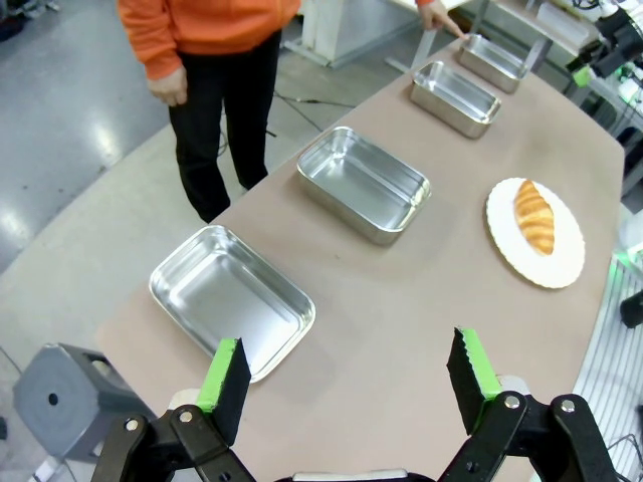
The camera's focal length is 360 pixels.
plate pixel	(565, 252)
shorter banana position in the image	No shorter banana in this image.
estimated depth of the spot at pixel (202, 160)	1108 mm.
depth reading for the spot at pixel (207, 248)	469 mm.
